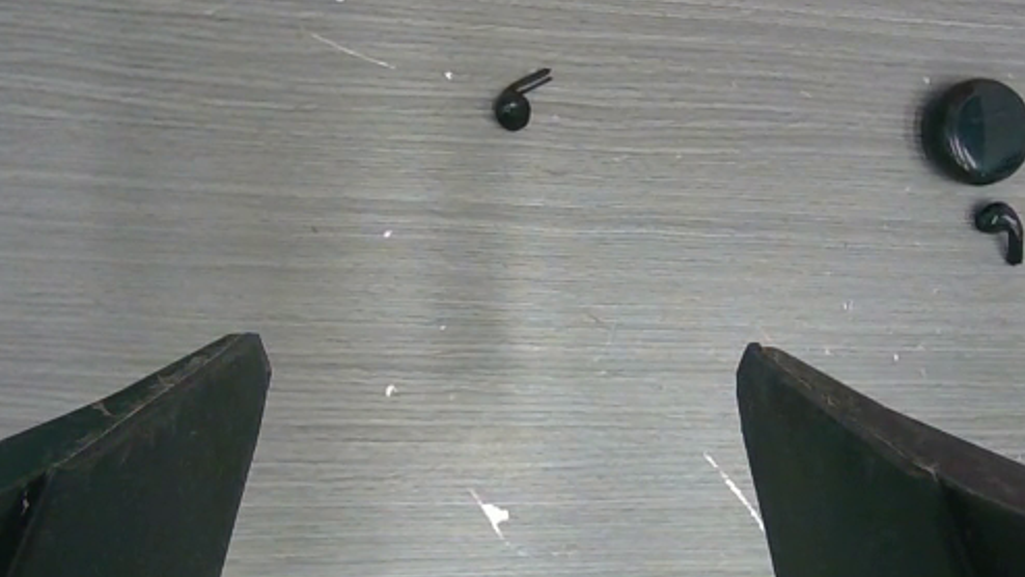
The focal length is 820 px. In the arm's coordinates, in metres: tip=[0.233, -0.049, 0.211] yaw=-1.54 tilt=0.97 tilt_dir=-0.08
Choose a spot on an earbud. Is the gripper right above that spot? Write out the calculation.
Earbud: at (996, 218)
Going straight down, the gripper lands at: (433, 338)
Offset right in the image ≈ 0.257 m
Offset up in the image ≈ 0.056 m
Image right, in the arm's axes = (cos(yaw), sin(yaw)) = (cos(-1.54), sin(-1.54)) = (0.031, -1.000)
Image up, in the arm's axes = (-sin(yaw), cos(yaw)) = (1.000, 0.031)
Move = offset right × image right + offset up × image up = 0.257 × (0.031, -1.000) + 0.056 × (1.000, 0.031) = (0.064, -0.255) m
Target = tip + move = (0.233, -0.049) + (0.064, -0.255) = (0.297, -0.304) m
Distance to move = √(0.064² + (-0.255)²) = 0.263 m
Lined up (within 0.02 m)? 0.263 ≥ 0.02, so no
